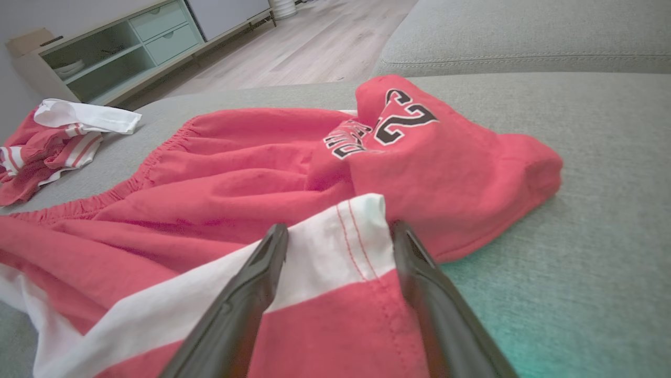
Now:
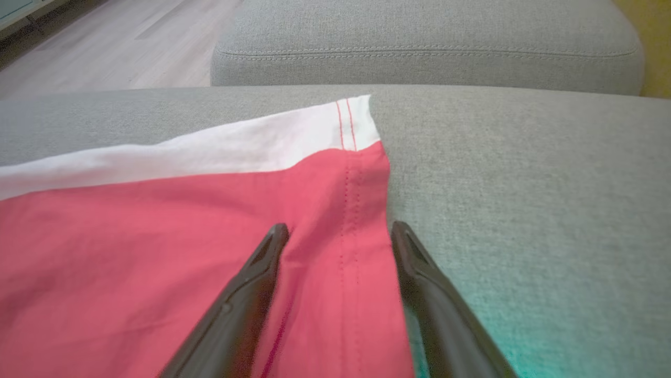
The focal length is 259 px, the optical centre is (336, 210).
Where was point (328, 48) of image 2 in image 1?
[483, 56]
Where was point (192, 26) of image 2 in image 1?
[316, 61]
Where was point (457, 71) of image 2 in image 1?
[604, 72]
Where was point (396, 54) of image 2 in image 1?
[545, 59]
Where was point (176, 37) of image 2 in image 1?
[304, 69]
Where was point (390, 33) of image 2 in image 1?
[540, 43]
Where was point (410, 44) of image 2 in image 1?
[559, 51]
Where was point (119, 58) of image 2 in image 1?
[259, 84]
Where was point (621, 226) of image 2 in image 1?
out of view
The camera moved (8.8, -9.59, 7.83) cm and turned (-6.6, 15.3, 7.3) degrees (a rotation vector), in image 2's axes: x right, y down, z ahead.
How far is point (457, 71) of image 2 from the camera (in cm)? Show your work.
Match in image 1: (604, 72)
Lens distortion: too large to triangulate
Estimated depth ≈ 27.7 cm
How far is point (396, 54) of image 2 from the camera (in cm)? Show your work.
Match in image 1: (545, 59)
Lens distortion: too large to triangulate
Estimated depth ≈ 28.3 cm
